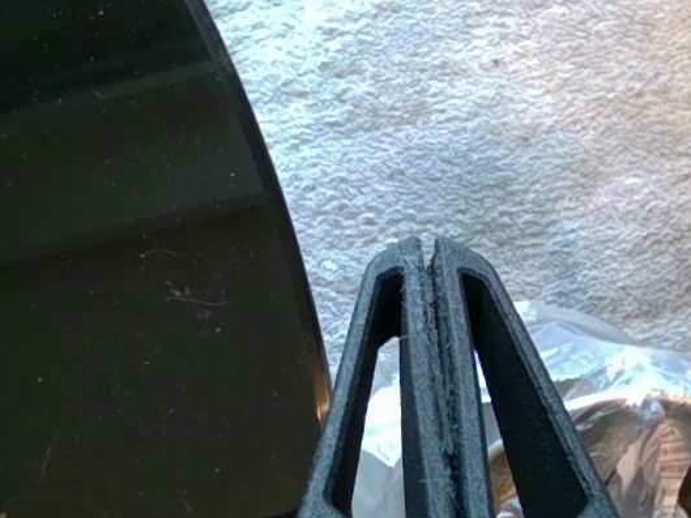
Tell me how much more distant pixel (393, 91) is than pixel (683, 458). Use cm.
The gap is 32 cm.
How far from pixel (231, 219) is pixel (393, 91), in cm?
Estimated: 47 cm.
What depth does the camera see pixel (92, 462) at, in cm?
25 cm, roughly.
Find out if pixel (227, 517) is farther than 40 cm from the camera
nope
